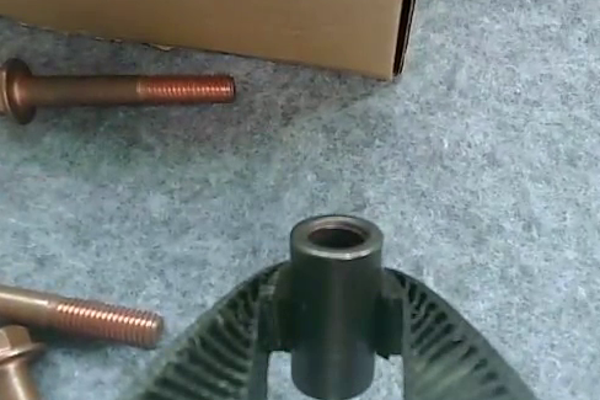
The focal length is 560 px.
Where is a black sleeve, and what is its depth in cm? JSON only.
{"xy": [332, 310], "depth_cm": 11.0}
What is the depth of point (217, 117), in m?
0.183
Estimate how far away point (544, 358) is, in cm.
16.0
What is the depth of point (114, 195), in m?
0.172
